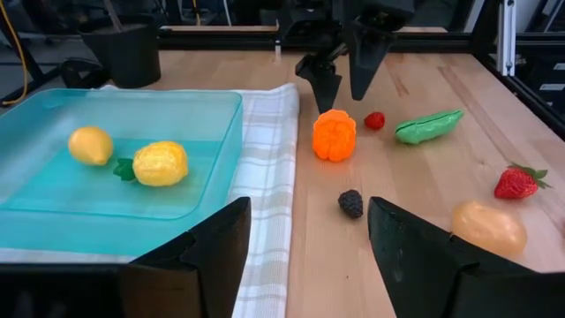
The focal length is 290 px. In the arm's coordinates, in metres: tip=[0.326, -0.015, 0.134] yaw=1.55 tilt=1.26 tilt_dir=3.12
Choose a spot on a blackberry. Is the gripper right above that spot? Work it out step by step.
Blackberry: at (350, 200)
Where the gripper would land: below the picture
Gap right in the picture ≈ 0.051 m
Gap up in the picture ≈ 0.117 m
Picture right, in the arm's axes = (cos(yaw), sin(yaw)) = (cos(1.55), sin(1.55)) = (0.021, 1.000)
Picture up, in the arm's axes = (-sin(yaw), cos(yaw)) = (-1.000, 0.021)
Move = gap right × picture right + gap up × picture up = 0.051 × (0.021, 1.000) + 0.117 × (-1.000, 0.021) = (-0.116, 0.053) m
Target = tip + move = (0.326, -0.015) + (-0.116, 0.053) = (0.210, 0.038) m
Length of the move = √((-0.116)² + 0.053²) = 0.128 m
Lined up (within 0.02 m)? 0.128 ≥ 0.02, so no
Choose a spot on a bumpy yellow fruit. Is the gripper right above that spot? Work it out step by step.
Bumpy yellow fruit: at (161, 158)
Where the gripper would land: below the picture
Gap right in the picture ≈ -0.132 m
Gap up in the picture ≈ 0.149 m
Picture right, in the arm's axes = (cos(yaw), sin(yaw)) = (cos(1.55), sin(1.55)) = (0.021, 1.000)
Picture up, in the arm's axes = (-sin(yaw), cos(yaw)) = (-1.000, 0.021)
Move = gap right × picture right + gap up × picture up = -0.132 × (0.021, 1.000) + 0.149 × (-1.000, 0.021) = (-0.152, -0.129) m
Target = tip + move = (0.326, -0.015) + (-0.152, -0.129) = (0.174, -0.144) m
Length of the move = √((-0.152)² + (-0.129)²) = 0.199 m
Lined up (within 0.02 m)? 0.199 ≥ 0.02, so no
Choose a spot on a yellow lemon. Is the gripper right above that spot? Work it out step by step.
Yellow lemon: at (91, 145)
Where the gripper would land: below the picture
Gap right in the picture ≈ -0.226 m
Gap up in the picture ≈ 0.184 m
Picture right, in the arm's axes = (cos(yaw), sin(yaw)) = (cos(1.55), sin(1.55)) = (0.021, 1.000)
Picture up, in the arm's axes = (-sin(yaw), cos(yaw)) = (-1.000, 0.021)
Move = gap right × picture right + gap up × picture up = -0.226 × (0.021, 1.000) + 0.184 × (-1.000, 0.021) = (-0.189, -0.222) m
Target = tip + move = (0.326, -0.015) + (-0.189, -0.222) = (0.137, -0.237) m
Length of the move = √((-0.189)² + (-0.222)²) = 0.292 m
Lined up (within 0.02 m)? 0.292 ≥ 0.02, so no
